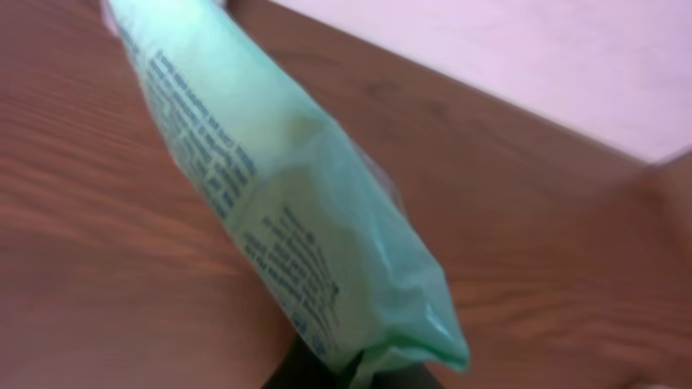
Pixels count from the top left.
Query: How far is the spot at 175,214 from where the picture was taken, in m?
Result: 0.272m
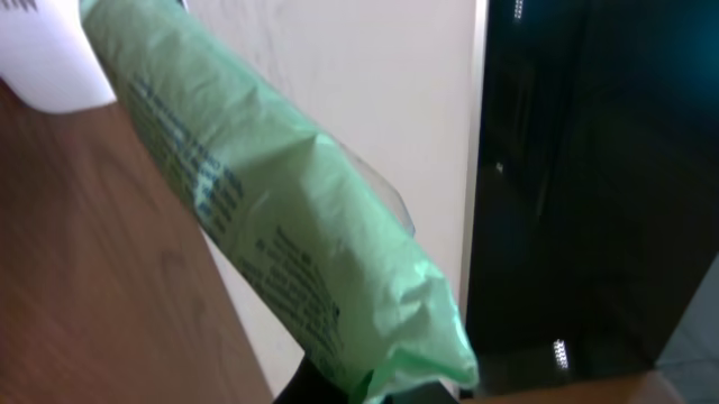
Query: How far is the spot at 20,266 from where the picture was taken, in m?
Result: 0.229m
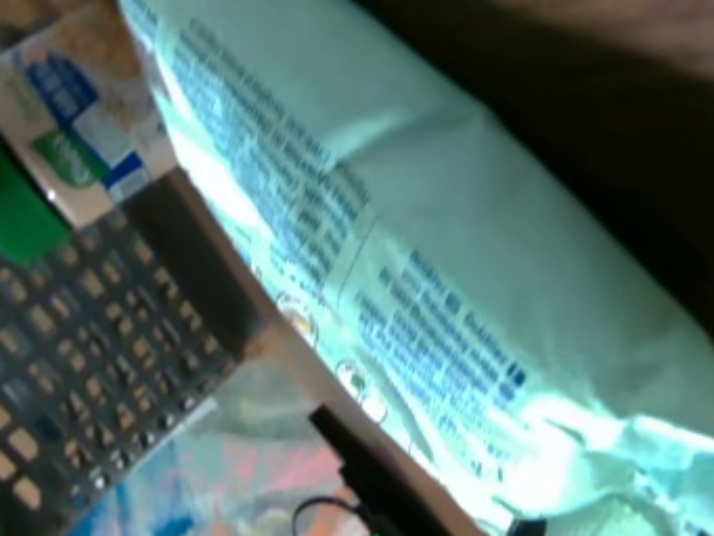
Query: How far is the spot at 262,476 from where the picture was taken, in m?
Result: 1.120m
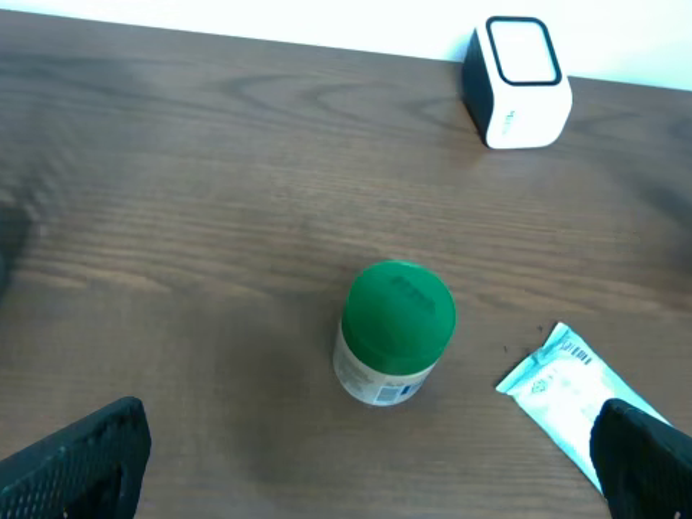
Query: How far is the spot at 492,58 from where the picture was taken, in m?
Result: 0.456m
